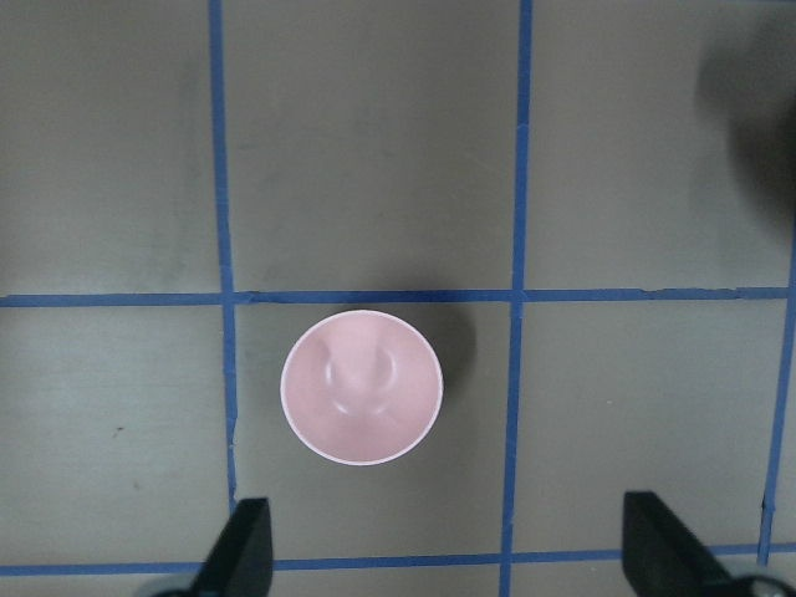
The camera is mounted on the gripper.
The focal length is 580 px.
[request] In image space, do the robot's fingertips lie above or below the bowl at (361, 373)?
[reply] In the image, the robot's fingertips are below the bowl at (361, 373).
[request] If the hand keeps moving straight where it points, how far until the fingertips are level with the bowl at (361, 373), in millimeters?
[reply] Depth-wise, along the approach, the bowl at (361, 373) lies in front of the fingers by 315mm.
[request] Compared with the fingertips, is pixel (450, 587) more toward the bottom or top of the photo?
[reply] Pixel (450, 587) is nearer the bottom of the photo than the fingertips.
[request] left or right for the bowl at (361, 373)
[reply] To grasp the bowl at (361, 373), the jaws have to slide left.
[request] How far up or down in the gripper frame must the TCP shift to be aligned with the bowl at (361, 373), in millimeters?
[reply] The TCP, moving up or down in the end effector's frame to center on the bowl at (361, 373), needs to go 36mm down.
